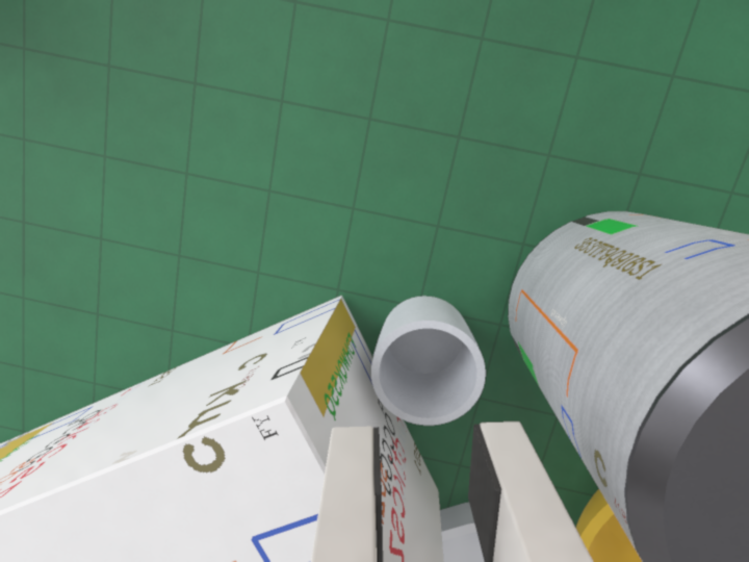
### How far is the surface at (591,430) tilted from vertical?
0 deg.

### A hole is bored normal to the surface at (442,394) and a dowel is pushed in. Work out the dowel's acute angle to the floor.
2 deg.

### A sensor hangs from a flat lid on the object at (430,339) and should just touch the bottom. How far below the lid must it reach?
33 mm.

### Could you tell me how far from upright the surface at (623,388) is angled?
0 deg.

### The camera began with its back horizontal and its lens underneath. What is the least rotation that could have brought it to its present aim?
15 deg.

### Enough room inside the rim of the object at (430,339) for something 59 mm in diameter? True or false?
False.

